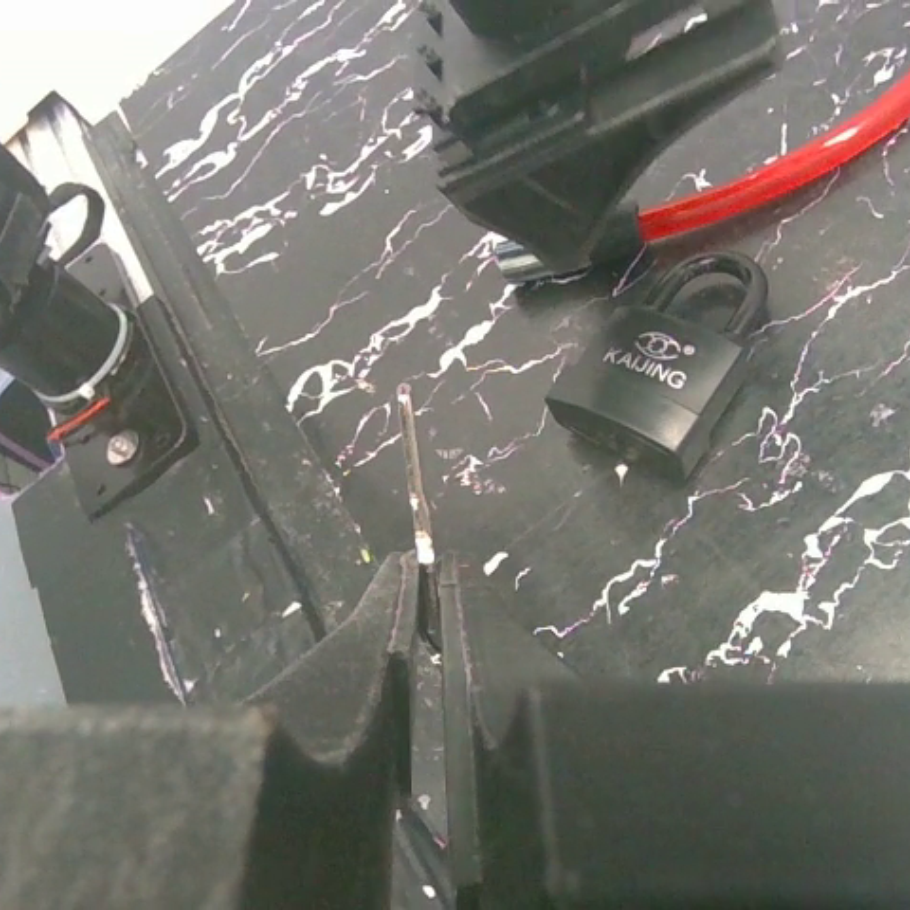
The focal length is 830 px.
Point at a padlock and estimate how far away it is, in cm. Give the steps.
Location: (639, 399)
Edge pixels: (609, 318), (738, 385)
Span in the image = sqrt((738 - 609)^2 + (385 - 318)^2) = 145 px
Actual span ≈ 5.2 cm
Distance from the camera = focal length * actual span / span in the image = 830 * 5.2 / 145 = 29.8 cm
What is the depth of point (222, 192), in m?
0.496
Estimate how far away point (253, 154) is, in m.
0.499
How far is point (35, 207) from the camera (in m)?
0.382
